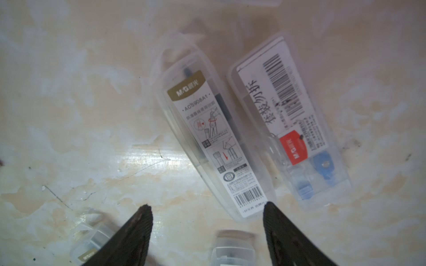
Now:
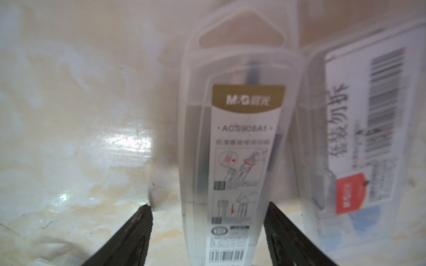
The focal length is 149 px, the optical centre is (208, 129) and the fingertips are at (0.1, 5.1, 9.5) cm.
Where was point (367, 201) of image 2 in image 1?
[310, 150]
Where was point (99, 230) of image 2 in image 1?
[124, 199]
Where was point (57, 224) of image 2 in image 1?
[95, 195]
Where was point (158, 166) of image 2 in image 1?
[165, 141]
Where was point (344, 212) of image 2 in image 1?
[298, 162]
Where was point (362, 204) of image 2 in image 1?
[307, 153]
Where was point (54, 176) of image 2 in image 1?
[96, 154]
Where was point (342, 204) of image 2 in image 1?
[292, 156]
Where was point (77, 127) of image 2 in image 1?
[113, 117]
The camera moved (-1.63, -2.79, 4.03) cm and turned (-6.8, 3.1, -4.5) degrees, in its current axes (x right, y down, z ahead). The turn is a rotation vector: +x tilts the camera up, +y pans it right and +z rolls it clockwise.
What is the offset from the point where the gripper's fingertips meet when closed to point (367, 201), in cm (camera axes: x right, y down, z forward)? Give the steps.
In image 1: (310, 150)
Lens distortion: small
Without the rotation = (310, 150) rotated by (6.8, -3.1, 4.5) degrees = (296, 139)
Parallax in x = 296 - 367 = -71 px
Pixels from centre = 296 - 208 = 88 px
Depth = (focal length · move right - pixels from centre · move ahead) / parallax = (149 · (-1.63) - 88 · 4.03) / (-71) = (-242.87 - 354.64) / (-71) = -597.51 / (-71) = 8.4 cm
Right of the camera ≈ 9.0 cm
Down from the camera ≈ 3.8 cm
Offset = (right, down, depth) - fingertips = (9.0, 3.8, 8.4) - (0.1, 5.1, 9.5) = (8.9, -1.3, -1.1) cm
Between the fingers? no
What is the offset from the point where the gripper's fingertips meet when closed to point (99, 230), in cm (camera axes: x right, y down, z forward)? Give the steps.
In image 1: (124, 199)
Lens distortion: small
Without the rotation = (124, 199) rotated by (6.8, -3.1, 4.5) degrees = (113, 173)
Parallax in y = 173 - 230 = -57 px
Pixels from centre = 173 - 129 = 44 px
Depth = (focal length · move down - pixels from centre · move ahead) / parallax = (149 · (-2.79) - 44 · 4.03) / (-57) = (-415.71 - 177.32) / (-57) = -593.03 / (-57) = 10.4 cm
Right of the camera ≈ -7.6 cm
Down from the camera ≈ 6.6 cm
Offset = (right, down, depth) - fingertips = (-7.6, 6.6, 10.4) - (0.1, 5.1, 9.5) = (-7.7, 1.5, 0.9) cm
Between the fingers? no
